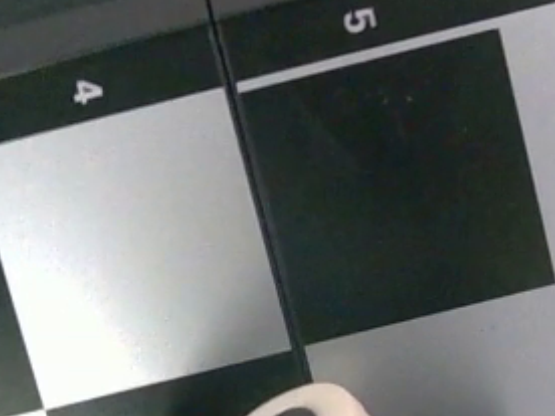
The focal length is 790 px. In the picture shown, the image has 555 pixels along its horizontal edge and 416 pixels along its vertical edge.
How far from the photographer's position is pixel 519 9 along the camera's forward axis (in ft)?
0.298

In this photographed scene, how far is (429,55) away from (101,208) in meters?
0.043

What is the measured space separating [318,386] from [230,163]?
0.028 m

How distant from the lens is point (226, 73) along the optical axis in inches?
3.69

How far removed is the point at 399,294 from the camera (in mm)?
95

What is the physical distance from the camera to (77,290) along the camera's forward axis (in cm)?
9.6

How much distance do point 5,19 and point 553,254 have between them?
7.8 centimetres

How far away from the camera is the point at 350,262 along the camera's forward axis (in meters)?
0.095

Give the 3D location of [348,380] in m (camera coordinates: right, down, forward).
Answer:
(0.009, 0.021, 0.096)

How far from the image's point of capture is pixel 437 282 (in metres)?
0.094

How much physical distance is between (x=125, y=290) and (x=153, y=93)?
0.94 inches

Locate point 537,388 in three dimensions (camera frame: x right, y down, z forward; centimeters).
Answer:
(3.2, 2.2, 9.5)

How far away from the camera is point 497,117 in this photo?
0.302 feet

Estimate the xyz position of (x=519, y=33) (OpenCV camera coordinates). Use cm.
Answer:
(2.9, -2.1, 9.1)

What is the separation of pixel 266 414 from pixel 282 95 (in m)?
0.037

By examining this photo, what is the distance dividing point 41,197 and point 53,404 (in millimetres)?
26

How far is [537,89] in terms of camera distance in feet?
0.300

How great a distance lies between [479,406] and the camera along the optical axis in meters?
0.095
